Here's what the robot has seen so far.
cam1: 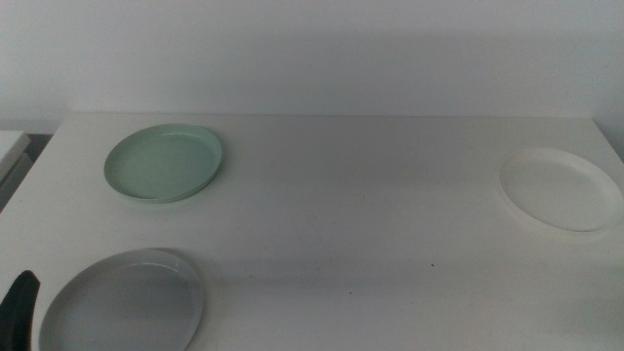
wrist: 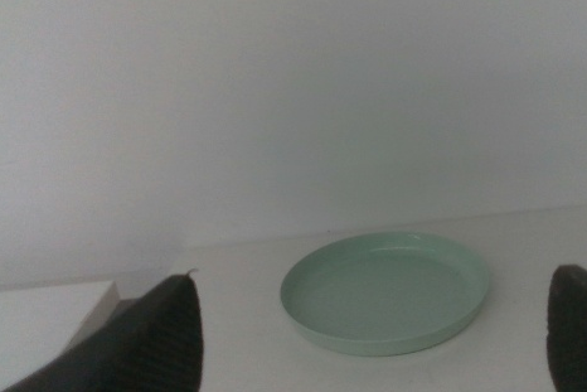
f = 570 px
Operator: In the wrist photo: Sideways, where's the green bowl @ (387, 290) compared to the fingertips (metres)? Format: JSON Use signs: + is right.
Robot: {"right_m": 0.025}
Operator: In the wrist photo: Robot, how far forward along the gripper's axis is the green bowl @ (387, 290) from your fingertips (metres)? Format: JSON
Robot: {"value_m": 0.356}
